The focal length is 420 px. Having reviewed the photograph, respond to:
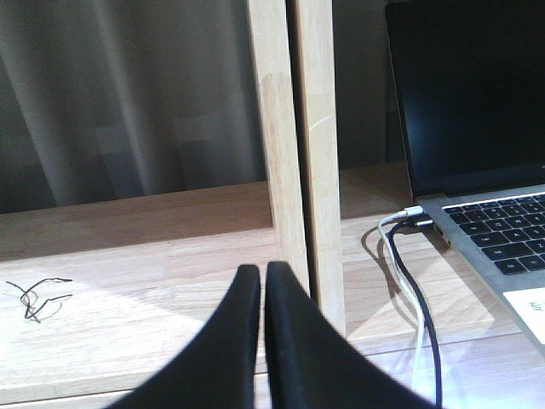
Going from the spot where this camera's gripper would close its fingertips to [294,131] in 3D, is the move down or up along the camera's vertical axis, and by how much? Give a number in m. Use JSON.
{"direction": "up", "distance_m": 0.062}

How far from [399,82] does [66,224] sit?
1.420 feet

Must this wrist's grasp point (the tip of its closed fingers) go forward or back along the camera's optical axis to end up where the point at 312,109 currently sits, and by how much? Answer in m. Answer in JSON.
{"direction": "forward", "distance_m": 0.121}

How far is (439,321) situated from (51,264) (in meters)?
0.383

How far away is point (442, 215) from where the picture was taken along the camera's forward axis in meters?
0.426

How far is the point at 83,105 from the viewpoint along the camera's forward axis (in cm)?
60.7

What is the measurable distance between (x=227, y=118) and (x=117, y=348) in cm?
38.4

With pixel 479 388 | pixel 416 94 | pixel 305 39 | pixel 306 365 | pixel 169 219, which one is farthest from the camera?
pixel 169 219

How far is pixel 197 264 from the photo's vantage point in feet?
1.384

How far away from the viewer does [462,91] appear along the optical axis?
46.3 cm

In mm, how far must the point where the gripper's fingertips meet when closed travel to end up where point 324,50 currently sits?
154

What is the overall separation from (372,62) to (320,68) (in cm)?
39.5

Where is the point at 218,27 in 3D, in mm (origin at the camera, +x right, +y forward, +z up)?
(-60, 581, 219)

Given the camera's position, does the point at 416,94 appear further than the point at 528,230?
Yes

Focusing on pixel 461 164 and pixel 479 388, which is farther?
pixel 461 164

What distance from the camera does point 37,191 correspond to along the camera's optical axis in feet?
2.171

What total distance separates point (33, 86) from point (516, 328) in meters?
0.614

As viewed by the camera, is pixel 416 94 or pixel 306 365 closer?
pixel 306 365

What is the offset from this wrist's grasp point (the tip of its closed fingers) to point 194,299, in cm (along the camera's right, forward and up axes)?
(-6.0, 25.5, -7.0)

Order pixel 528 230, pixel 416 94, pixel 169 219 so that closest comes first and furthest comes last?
1. pixel 528 230
2. pixel 416 94
3. pixel 169 219

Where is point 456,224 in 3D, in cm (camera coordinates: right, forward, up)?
(18.8, 40.9, -3.6)

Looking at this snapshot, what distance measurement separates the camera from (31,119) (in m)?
0.590

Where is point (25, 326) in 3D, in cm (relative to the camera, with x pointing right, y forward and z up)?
(-20.4, 36.8, -12.1)

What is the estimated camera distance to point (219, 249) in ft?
1.451

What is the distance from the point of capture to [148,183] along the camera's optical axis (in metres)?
0.651

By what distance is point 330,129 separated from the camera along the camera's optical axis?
0.811 ft

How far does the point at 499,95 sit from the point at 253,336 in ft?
1.574
